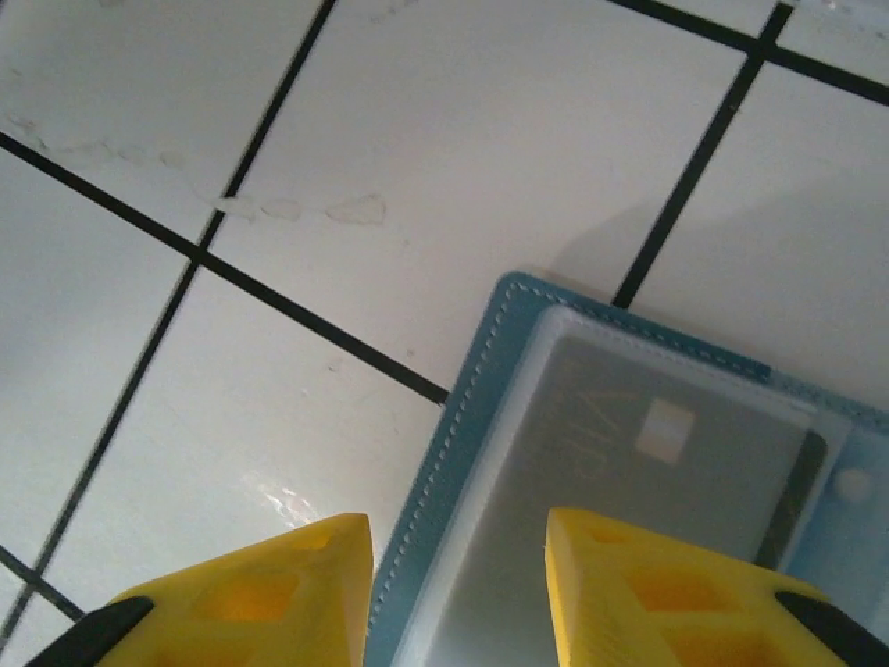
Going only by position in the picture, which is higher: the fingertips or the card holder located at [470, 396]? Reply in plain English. In the picture, the card holder located at [470, 396] appears higher than the fingertips.
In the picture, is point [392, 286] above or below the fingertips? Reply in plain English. Point [392, 286] appears above the fingertips in the picture.
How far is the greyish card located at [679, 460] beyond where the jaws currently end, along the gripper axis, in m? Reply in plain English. The forward offset of the greyish card located at [679, 460] from the gripper's fingertips along the gripper's axis is 0.017 m.
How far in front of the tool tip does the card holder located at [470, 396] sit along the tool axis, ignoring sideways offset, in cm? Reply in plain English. Projected onto the approach axis, the distance from the fingertips to the card holder located at [470, 396] comes to 3.3 cm.
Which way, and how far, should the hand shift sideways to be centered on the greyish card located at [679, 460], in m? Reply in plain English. Measured left/right from the fingertips, the greyish card located at [679, 460] sits 0.044 m to the right.
